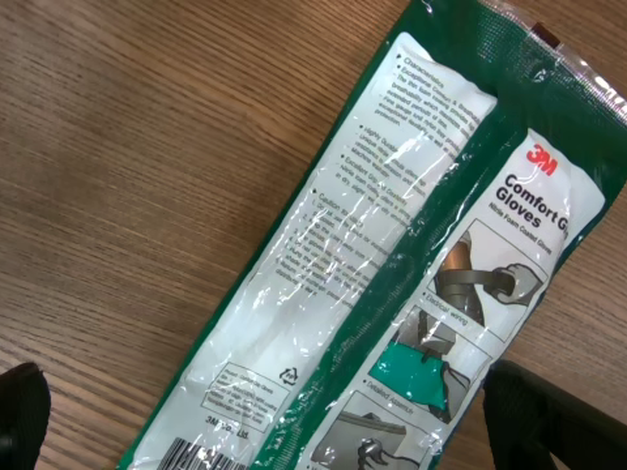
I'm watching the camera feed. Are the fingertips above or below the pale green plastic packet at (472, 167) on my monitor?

Below.

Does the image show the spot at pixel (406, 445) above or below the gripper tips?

Below.

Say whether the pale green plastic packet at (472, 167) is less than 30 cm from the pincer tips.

Yes.

